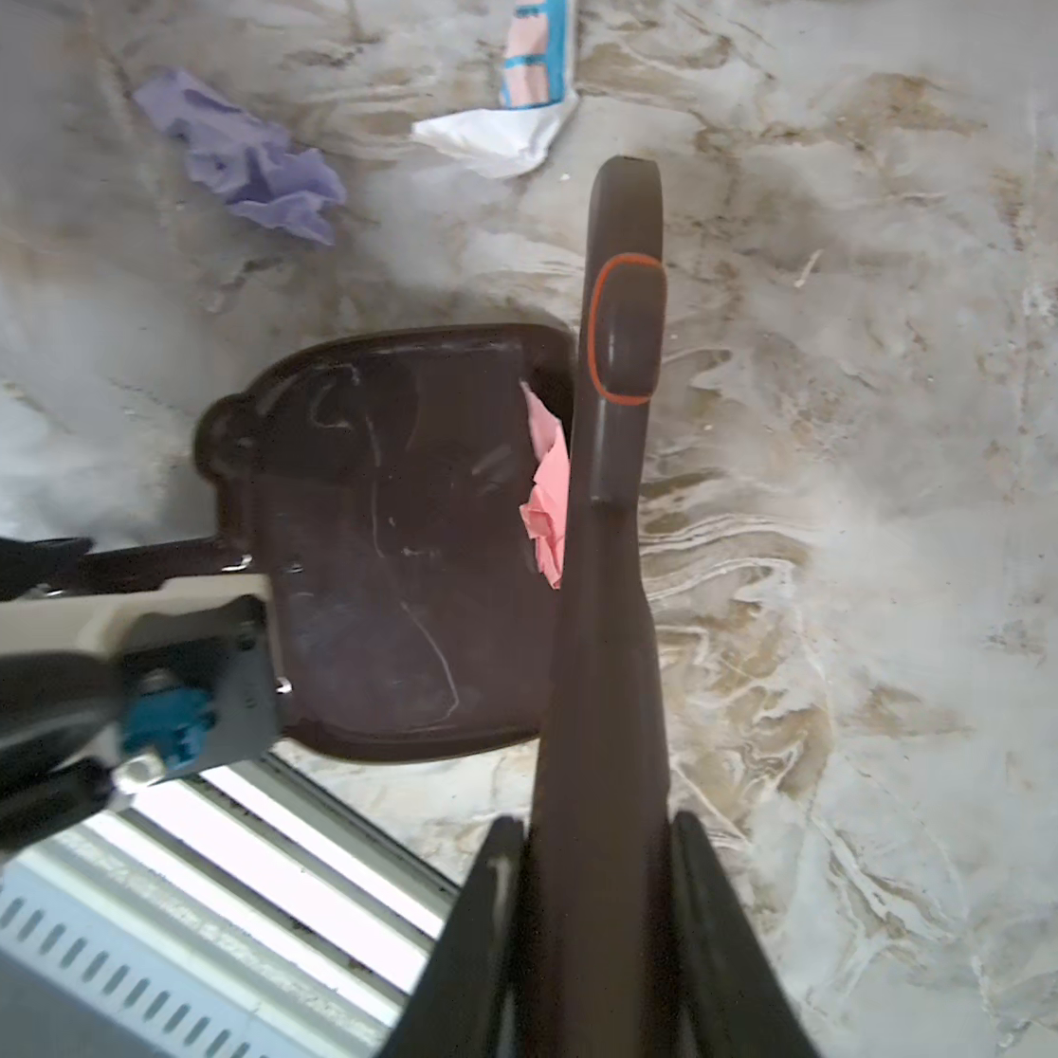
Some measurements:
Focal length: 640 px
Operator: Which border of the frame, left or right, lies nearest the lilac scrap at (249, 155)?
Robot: Left
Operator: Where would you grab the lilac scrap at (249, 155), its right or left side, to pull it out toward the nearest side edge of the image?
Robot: Left
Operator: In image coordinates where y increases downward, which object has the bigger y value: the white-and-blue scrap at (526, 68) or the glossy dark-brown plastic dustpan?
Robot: The glossy dark-brown plastic dustpan
